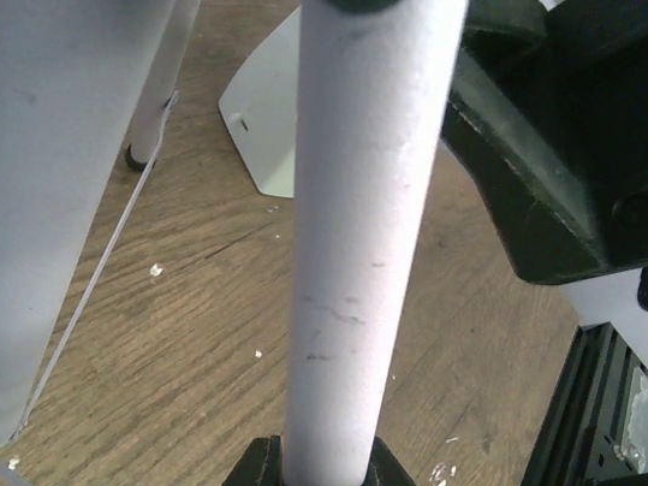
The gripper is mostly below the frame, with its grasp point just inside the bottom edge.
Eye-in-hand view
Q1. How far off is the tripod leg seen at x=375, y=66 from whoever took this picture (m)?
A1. 0.036 m

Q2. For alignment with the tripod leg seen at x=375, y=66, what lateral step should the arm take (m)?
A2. Right by 0.004 m

